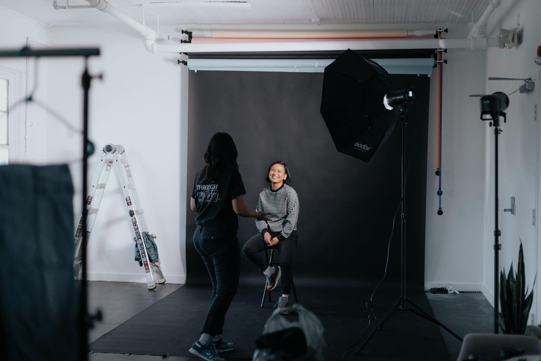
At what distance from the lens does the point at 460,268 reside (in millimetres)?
4523

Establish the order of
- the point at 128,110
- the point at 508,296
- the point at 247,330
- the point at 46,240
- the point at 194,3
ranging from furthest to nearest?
the point at 128,110 > the point at 194,3 > the point at 247,330 > the point at 508,296 > the point at 46,240

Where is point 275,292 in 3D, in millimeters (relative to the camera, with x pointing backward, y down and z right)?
(-4371, 1095, 51)

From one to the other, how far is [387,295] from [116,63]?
12.3 feet

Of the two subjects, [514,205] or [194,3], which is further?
[194,3]

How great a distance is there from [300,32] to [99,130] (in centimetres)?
242

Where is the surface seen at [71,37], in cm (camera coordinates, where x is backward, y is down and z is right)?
(-496, -159, -221)

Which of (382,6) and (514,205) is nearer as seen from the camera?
(514,205)

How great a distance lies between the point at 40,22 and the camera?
4781 mm

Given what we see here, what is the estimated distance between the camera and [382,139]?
2.75 metres

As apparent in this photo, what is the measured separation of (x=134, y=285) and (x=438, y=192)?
129 inches

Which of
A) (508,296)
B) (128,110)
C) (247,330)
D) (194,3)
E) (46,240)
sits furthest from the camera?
(128,110)

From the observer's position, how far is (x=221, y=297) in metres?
2.61

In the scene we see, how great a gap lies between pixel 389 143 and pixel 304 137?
0.86m

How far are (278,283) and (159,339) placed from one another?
179cm

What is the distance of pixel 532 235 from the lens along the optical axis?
116 inches

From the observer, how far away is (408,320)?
3.49 metres

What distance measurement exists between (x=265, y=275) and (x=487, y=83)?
2863mm

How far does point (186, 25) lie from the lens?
4797mm

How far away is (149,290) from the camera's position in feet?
14.8

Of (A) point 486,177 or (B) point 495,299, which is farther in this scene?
(A) point 486,177

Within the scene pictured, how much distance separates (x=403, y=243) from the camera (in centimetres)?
274

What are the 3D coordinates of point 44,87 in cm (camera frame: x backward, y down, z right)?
(-474, -100, -241)
